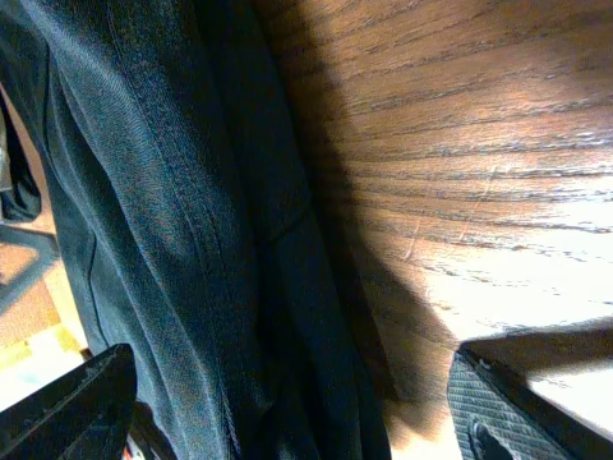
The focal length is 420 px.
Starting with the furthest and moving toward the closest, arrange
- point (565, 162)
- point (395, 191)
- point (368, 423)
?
point (368, 423) → point (395, 191) → point (565, 162)

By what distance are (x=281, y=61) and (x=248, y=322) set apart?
6.6 centimetres

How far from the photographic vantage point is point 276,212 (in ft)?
0.35

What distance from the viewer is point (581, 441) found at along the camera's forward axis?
2.33 inches

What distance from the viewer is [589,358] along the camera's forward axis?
73 mm

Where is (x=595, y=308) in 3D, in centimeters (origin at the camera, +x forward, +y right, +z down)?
(6.9, 4.8, 1.3)

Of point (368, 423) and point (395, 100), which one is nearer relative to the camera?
point (395, 100)

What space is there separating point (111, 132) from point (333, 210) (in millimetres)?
60

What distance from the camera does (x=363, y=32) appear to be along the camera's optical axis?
0.273 feet

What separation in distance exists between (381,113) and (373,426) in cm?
8.5

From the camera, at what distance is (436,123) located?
0.259ft

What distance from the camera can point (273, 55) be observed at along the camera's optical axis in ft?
0.34

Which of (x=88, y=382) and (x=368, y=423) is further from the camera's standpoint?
(x=368, y=423)

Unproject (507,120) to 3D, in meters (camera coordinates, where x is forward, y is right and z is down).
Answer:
(0.069, 0.033, -0.018)

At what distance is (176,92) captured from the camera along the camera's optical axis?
93 mm

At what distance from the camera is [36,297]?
0.91m

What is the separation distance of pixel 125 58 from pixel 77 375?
2.66 inches

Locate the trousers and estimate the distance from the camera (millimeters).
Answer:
(175, 230), 101 millimeters
